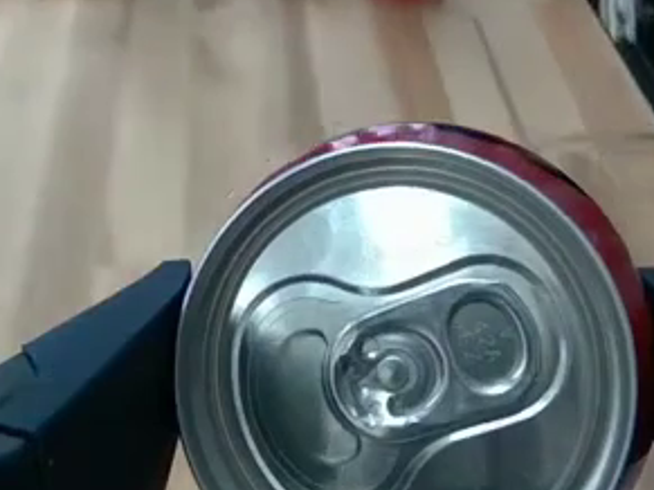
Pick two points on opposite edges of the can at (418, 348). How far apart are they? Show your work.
True size: about 5.5 cm
Opposite edges: (178, 348), (648, 348)
Size in pixels = 648 - 178 = 470 px
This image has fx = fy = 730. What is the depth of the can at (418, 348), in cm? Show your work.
Depth = focal length * true size / size in pixels = 730 * 5.5 / 470 = 8.5 cm
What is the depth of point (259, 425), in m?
0.087
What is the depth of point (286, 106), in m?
0.490
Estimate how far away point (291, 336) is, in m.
0.087
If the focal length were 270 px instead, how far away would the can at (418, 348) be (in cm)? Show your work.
Depth = focal length * true size / size in pixels = 270 * 5.5 / 470 = 3.2 cm
